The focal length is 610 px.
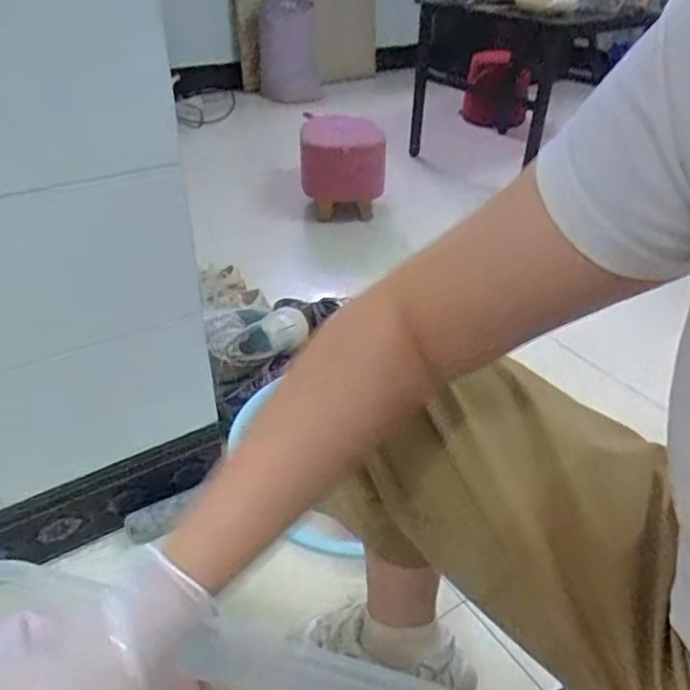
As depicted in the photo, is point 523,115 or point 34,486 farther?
point 523,115

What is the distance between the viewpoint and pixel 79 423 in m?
0.810

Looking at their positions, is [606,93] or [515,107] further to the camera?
[515,107]

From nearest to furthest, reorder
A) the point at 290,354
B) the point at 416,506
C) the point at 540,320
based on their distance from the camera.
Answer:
1. the point at 540,320
2. the point at 416,506
3. the point at 290,354

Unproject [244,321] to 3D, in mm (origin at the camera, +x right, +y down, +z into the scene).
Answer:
(-201, -47, 1224)

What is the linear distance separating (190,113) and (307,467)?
2.574 m

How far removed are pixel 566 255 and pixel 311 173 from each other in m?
1.564

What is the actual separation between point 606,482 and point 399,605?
0.288 meters

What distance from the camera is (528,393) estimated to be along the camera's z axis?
19.25 inches

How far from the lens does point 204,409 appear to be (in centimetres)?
91.2

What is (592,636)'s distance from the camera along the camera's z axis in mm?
412

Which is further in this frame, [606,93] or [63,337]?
[63,337]

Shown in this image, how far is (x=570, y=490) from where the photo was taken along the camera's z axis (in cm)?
44.7

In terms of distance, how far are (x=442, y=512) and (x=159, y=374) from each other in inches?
20.17

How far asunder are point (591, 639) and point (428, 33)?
7.009 feet

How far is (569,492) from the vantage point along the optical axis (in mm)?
447

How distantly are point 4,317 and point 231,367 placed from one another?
43.4 centimetres

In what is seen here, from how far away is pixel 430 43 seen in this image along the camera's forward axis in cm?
214.7

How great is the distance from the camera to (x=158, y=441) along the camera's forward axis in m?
0.889

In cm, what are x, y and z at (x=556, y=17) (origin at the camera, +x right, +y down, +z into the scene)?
(63.0, -97.4, 182.7)

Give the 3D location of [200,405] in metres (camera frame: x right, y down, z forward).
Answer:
(-0.214, 0.090, 0.909)

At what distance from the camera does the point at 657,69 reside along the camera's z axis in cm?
24.4

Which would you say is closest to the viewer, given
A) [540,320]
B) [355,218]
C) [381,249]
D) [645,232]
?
[645,232]
